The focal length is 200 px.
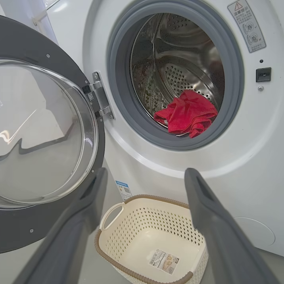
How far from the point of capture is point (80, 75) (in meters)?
0.459

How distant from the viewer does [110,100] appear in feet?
1.696

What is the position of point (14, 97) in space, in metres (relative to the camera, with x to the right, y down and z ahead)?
(-0.239, -0.084, 0.353)

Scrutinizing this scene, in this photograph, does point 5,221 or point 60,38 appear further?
point 60,38

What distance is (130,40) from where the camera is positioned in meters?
0.420

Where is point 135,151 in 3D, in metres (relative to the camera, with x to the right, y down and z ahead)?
(-0.018, 0.029, 0.561)

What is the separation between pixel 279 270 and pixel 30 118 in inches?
24.81

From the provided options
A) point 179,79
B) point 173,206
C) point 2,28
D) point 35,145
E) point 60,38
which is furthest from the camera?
point 179,79

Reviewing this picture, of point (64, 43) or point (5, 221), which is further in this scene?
point (64, 43)

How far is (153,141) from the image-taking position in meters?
0.507

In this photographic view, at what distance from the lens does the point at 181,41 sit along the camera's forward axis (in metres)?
0.594

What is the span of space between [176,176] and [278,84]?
304mm

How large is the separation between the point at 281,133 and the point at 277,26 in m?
0.154

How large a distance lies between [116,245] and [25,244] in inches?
9.98

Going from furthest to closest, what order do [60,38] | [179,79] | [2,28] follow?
[179,79] > [60,38] > [2,28]

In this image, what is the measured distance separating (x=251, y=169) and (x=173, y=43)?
0.454 meters

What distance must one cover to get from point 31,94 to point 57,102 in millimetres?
58

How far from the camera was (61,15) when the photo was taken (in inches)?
16.80

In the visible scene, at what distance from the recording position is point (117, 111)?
0.525 meters

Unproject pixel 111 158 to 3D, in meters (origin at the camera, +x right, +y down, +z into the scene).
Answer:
(-0.098, 0.053, 0.632)

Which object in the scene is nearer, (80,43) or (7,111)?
(7,111)

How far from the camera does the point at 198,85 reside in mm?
640

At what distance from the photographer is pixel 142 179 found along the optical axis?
594 millimetres
